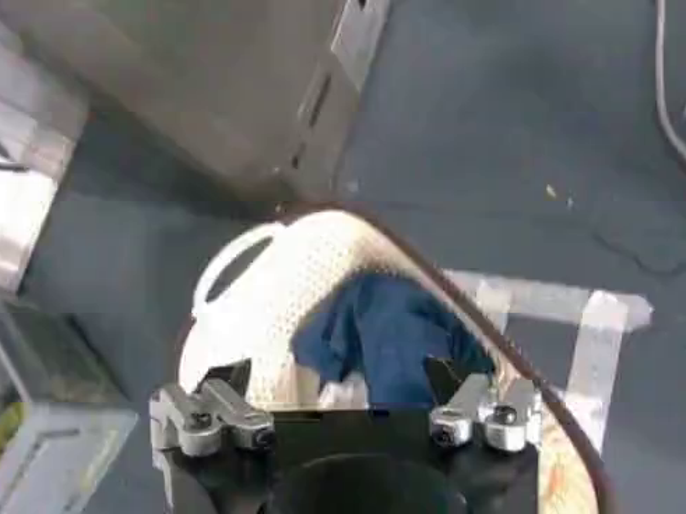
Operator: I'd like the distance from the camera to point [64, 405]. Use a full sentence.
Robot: Relative to the camera, point [64, 405] sits at a depth of 0.496 m.
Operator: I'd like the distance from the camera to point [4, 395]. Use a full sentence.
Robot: Relative to the camera, point [4, 395] sits at a depth of 0.629 m.
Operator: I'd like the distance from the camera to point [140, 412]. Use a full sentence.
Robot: Relative to the camera, point [140, 412] sits at a depth of 0.628 m.
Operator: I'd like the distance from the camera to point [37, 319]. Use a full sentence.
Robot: Relative to the camera, point [37, 319] sits at a depth of 0.629 m.
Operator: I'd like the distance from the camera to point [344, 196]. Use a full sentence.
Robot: Relative to the camera, point [344, 196] sits at a depth of 0.617 m.
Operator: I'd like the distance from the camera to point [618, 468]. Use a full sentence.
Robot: Relative to the camera, point [618, 468] sits at a depth of 0.418 m.
